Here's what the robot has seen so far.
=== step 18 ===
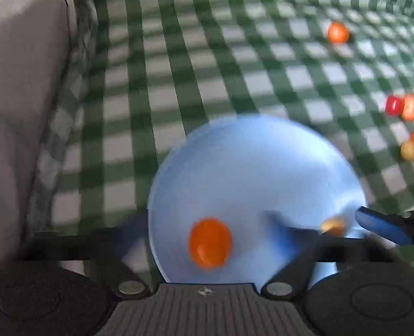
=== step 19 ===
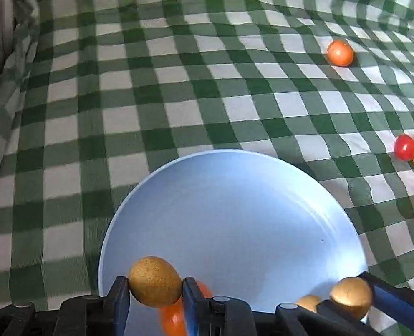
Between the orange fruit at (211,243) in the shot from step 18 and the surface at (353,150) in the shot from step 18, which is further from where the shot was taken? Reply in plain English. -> The surface at (353,150) in the shot from step 18 is the more distant one.
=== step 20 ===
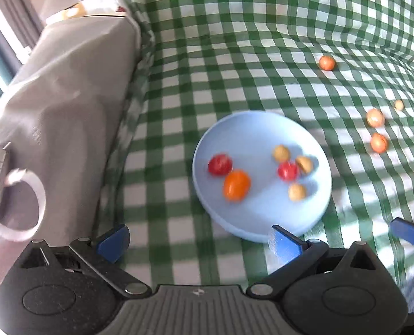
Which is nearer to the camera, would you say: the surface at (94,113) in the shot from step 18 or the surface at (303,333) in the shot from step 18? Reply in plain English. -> The surface at (303,333) in the shot from step 18, it seems.
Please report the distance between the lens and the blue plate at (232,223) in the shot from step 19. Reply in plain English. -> Its depth is about 23.6 cm.
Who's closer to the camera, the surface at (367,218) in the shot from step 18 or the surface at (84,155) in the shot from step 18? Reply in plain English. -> The closer one is the surface at (367,218) in the shot from step 18.
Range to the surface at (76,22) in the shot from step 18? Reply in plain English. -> Estimated at 28.7 cm.
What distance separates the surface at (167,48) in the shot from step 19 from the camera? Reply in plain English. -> Maybe 36.2 cm.
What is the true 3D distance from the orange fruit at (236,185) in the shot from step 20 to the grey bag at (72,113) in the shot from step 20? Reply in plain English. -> Around 22.4 cm, point to point.
